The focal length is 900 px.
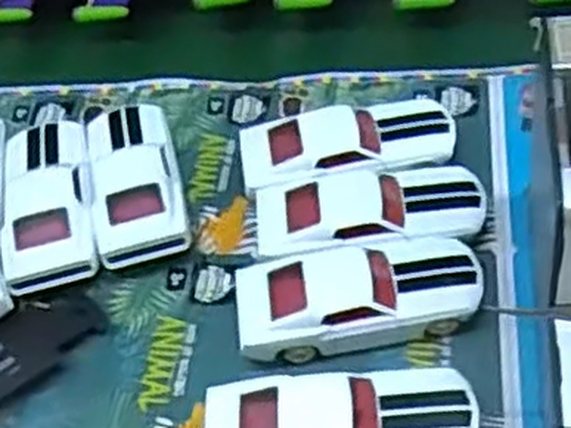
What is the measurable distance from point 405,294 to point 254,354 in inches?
3.31

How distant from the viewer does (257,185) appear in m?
0.533

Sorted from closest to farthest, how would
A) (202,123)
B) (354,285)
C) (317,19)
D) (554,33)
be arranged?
(554,33) < (354,285) < (202,123) < (317,19)

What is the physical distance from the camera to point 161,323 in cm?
51.1

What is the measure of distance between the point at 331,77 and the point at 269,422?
0.916ft

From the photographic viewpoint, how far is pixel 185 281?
530 millimetres

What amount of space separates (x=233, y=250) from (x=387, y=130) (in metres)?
0.117

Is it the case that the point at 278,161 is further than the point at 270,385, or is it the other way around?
the point at 278,161

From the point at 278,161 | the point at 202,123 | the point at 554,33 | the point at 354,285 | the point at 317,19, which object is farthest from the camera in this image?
the point at 317,19

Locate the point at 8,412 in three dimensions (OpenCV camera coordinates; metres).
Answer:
(-0.147, 0.105, 0.490)

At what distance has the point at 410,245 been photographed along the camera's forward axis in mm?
491

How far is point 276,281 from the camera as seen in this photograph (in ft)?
1.575

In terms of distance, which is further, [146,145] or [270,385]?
[146,145]

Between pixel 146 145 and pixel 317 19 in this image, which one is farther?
pixel 317 19

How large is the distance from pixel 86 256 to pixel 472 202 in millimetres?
221

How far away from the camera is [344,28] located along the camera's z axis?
718 millimetres

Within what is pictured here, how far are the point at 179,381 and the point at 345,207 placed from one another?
131mm

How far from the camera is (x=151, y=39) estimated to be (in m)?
0.702

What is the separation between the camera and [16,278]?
0.524 m

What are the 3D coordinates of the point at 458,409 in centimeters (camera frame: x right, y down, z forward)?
(8.2, 9.4, 42.5)

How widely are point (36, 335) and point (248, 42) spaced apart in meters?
0.308

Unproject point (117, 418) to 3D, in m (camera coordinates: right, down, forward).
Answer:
(-0.088, 0.107, 0.479)

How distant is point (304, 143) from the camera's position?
53.8 centimetres
